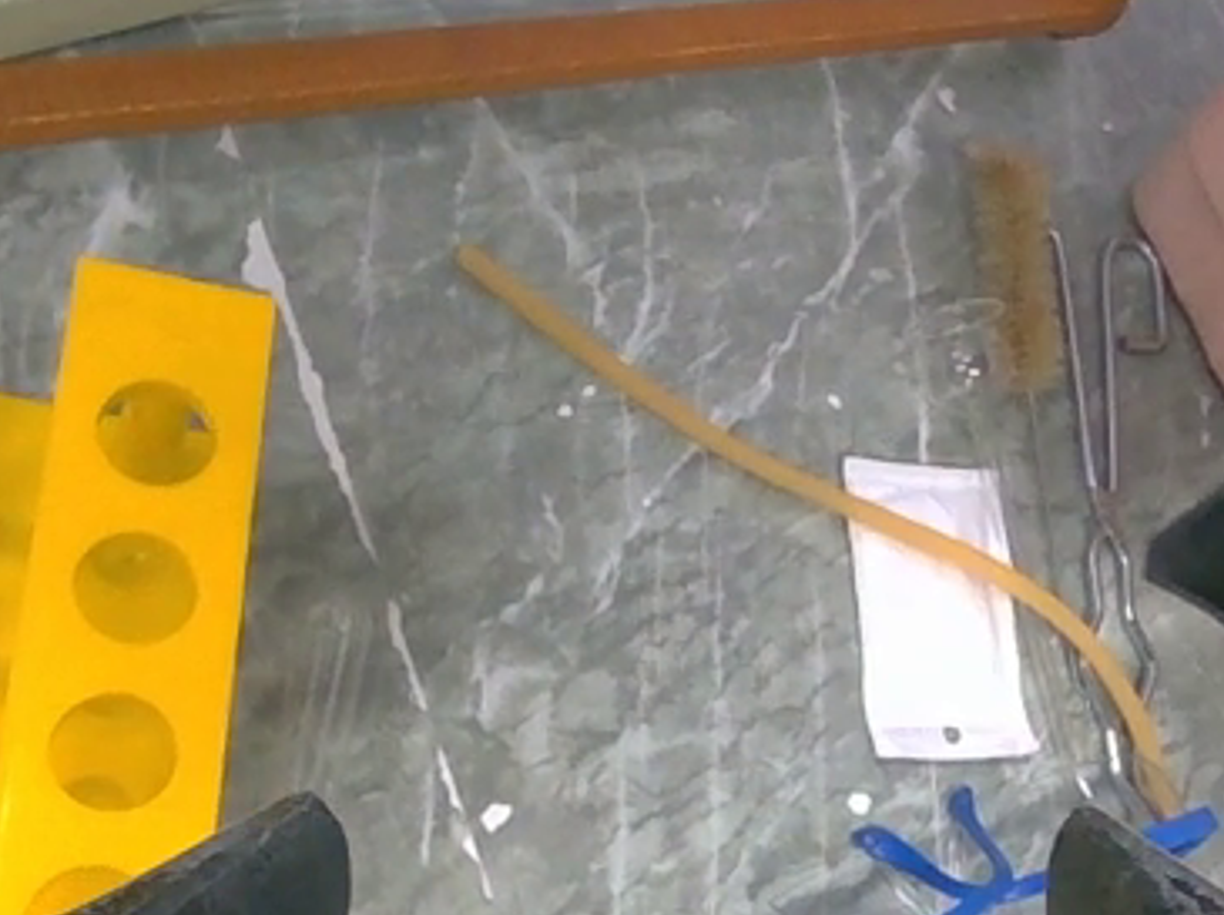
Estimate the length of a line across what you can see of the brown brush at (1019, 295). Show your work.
Physical size: about 8.8 cm
Edges: (1005, 146), (1029, 390)
Size in the image = sqrt((1029 - 1005)^2 + (390 - 146)^2) = 245 px
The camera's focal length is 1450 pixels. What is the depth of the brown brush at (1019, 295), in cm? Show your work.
Distance from the camera = focal length * physical size / size in the image = 1450 * 8.8 / 245 = 52.1 cm
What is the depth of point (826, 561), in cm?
45.3
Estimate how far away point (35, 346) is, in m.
0.363
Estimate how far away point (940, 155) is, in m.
0.518
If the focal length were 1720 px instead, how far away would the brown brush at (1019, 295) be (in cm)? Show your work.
Distance from the camera = focal length * physical size / size in the image = 1720 * 8.8 / 245 = 61.8 cm
